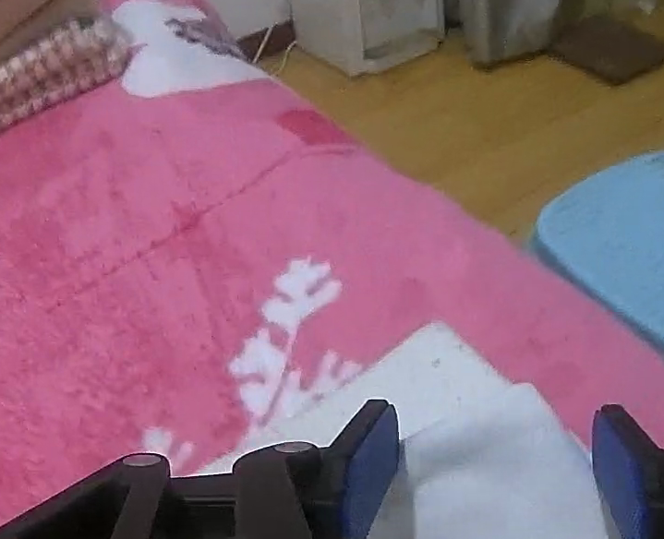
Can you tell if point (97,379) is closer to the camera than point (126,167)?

Yes.

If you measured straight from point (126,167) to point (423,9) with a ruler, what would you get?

120.3 cm.

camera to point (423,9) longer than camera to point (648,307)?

Yes.

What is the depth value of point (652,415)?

20.0 cm.

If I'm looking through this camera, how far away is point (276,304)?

25.3 cm.

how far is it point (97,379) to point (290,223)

10.1 cm.

